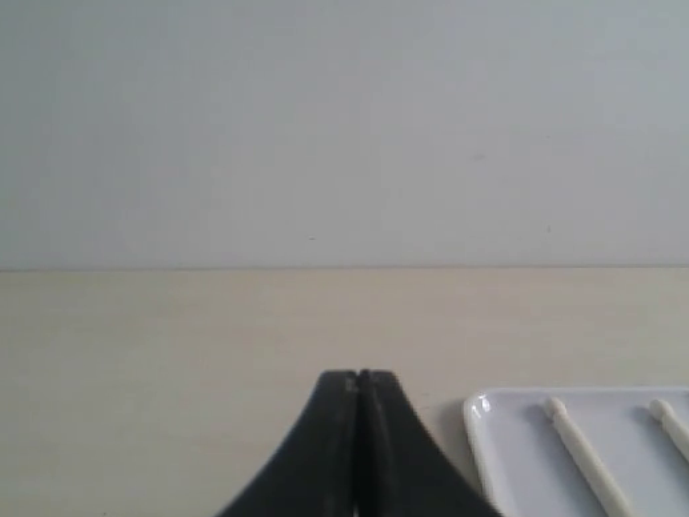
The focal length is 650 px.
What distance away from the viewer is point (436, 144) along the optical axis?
25.02 inches

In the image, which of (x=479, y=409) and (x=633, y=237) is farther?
(x=633, y=237)

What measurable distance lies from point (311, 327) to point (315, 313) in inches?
1.01

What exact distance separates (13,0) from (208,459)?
41.8 centimetres

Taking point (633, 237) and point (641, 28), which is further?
point (633, 237)

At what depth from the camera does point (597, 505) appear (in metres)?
0.394

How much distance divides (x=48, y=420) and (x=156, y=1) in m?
0.350

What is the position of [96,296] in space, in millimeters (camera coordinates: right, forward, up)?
(-242, 649, -37)

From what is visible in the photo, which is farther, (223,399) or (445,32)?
(445,32)

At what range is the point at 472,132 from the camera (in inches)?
24.84

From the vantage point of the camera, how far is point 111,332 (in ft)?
1.914

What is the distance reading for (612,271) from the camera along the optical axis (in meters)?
0.701

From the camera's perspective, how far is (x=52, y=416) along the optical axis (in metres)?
0.475

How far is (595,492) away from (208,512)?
0.766ft

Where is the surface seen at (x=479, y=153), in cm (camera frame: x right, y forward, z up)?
(13.3, 64.2, 10.3)

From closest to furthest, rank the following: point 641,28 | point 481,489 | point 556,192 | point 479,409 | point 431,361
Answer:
point 481,489 < point 479,409 < point 431,361 < point 641,28 < point 556,192

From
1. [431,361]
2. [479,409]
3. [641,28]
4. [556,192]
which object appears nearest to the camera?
[479,409]

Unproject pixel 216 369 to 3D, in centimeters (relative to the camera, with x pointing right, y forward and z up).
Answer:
(-10.2, 52.7, -8.8)

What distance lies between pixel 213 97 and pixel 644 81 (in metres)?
0.403

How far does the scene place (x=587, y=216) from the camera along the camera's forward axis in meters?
0.678

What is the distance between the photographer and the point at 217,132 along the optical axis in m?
0.623

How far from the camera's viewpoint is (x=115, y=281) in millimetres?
678

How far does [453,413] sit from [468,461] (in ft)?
0.163
